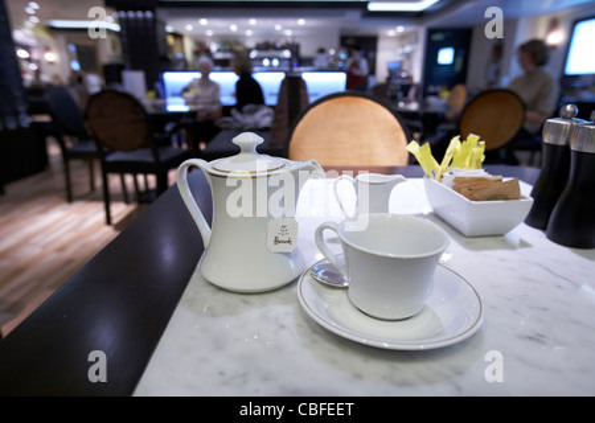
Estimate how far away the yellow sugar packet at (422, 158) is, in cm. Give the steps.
Endpoints: (409, 142), (435, 176)
True size ≈ 8.2 cm
Size in pixels = √((435 − 409)² + (176 − 142)²) = 43 px
Focal length ≈ 370 px
Distance = focal length × true size ÷ size in pixels = 370 × 8.2 ÷ 43 = 70.6 cm
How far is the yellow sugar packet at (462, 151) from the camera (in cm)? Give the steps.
Endpoints: (470, 133), (460, 168)
True size ≈ 7.3 cm
Size in pixels = √((470 − 460)² + (168 − 133)²) = 36 px
Distance = focal length × true size ÷ size in pixels = 370 × 7.3 ÷ 36 = 75.0 cm
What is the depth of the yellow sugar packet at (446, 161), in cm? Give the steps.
Endpoints: (459, 136), (436, 180)
True size ≈ 10.0 cm
Size in pixels = √((459 − 436)² + (180 − 136)²) = 50 px
Distance = focal length × true size ÷ size in pixels = 370 × 10.0 ÷ 50 = 74.0 cm
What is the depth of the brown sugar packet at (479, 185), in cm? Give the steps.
Endpoints: (452, 183), (501, 182)
True size ≈ 8.3 cm
Size in pixels = √((501 − 452)² + (183 − 182)²) = 49 px
Distance = focal length × true size ÷ size in pixels = 370 × 8.3 ÷ 49 = 62.7 cm
